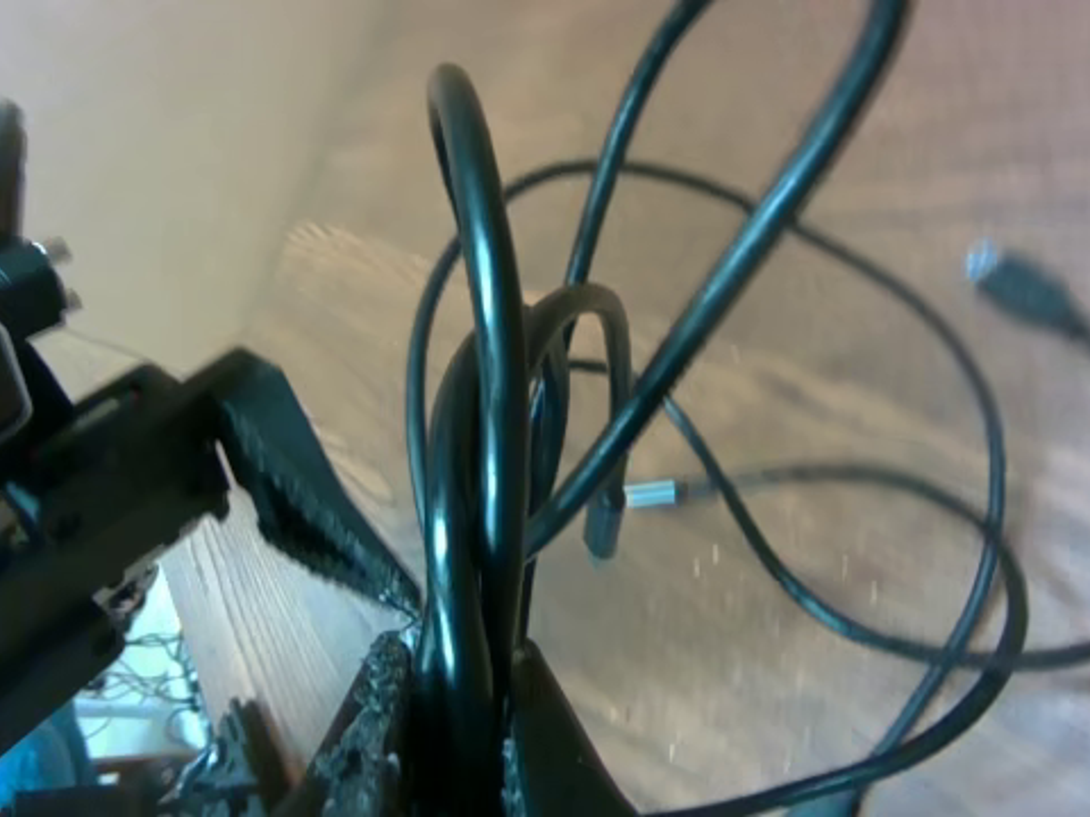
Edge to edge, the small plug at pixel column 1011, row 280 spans 18mm.
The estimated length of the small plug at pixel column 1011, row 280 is 47mm.
